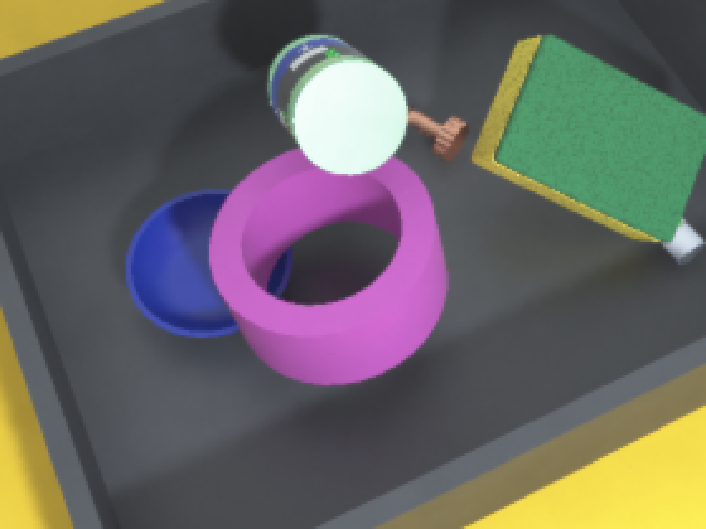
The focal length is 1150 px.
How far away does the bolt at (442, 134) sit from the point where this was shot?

Approx. 62.4 centimeters.

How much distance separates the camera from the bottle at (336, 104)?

Approx. 49.7 centimeters.

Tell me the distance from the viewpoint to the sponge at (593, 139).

Approx. 56.6 centimeters.

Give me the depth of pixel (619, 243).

Approx. 61.5 centimeters.

